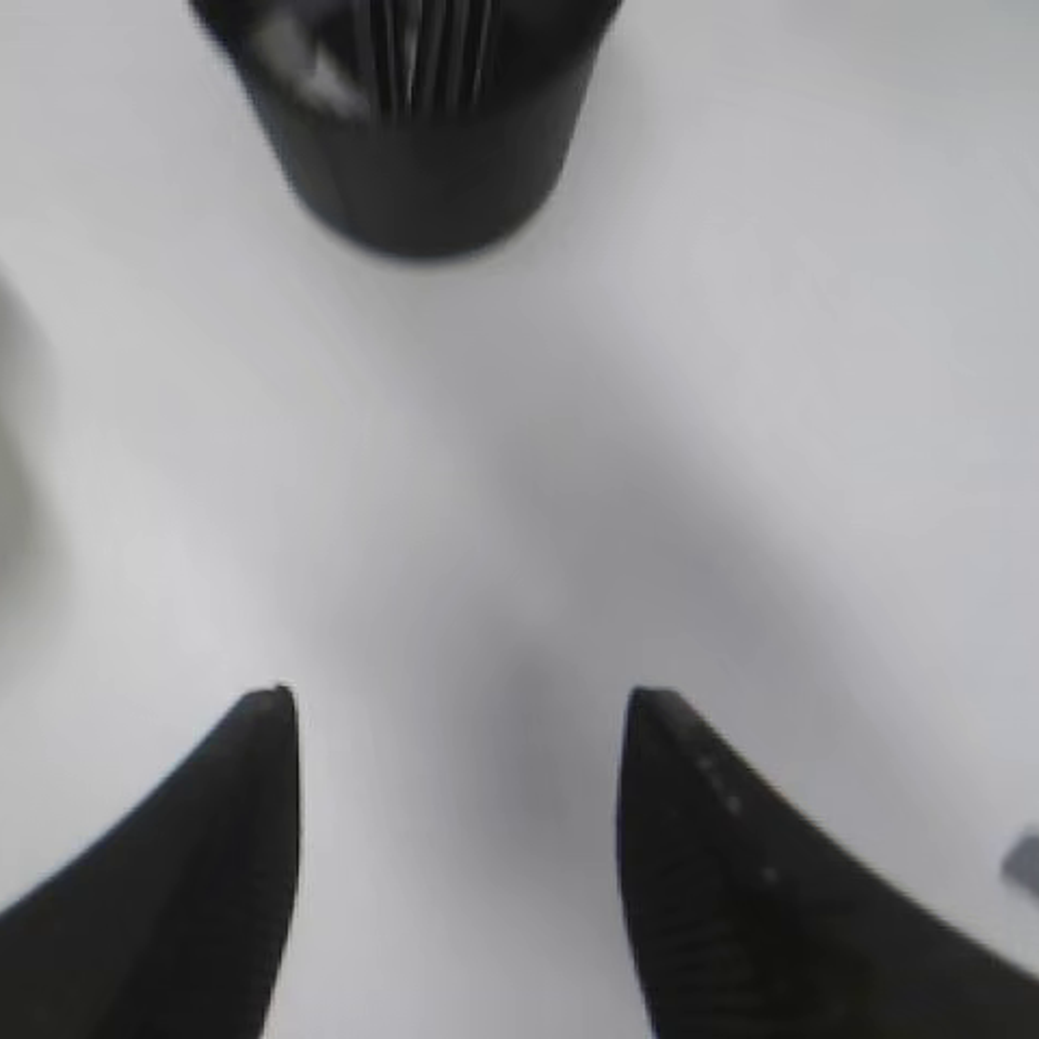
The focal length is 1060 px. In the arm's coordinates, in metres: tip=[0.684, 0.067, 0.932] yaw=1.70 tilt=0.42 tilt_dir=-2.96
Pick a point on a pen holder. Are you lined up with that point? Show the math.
Pen holder: pixel (414, 117)
Spot straight below the gripper: (461, 638)
Error right in the image ≈ -0.009 m
Error up in the image ≈ 0.108 m
Image right, in the arm's axes = (cos(yaw), sin(yaw)) = (cos(1.70), sin(1.70)) = (-0.129, 0.992)
Image up, in the arm's axes = (-sin(yaw), cos(yaw)) = (-0.992, -0.129)
Move = error right * image right + error up * image up = -0.009 * (-0.129, 0.992) + 0.108 * (-0.992, -0.129) = (-0.106, -0.023) m
Goal = tip + move = (0.684, 0.067) + (-0.106, -0.023) = (0.578, 0.044) m
Length of the move = sqrt((-0.106)^2 + (-0.023)^2) = 0.108 m
Lined up (within 0.02 m)? 0.108 >= 0.02, so no
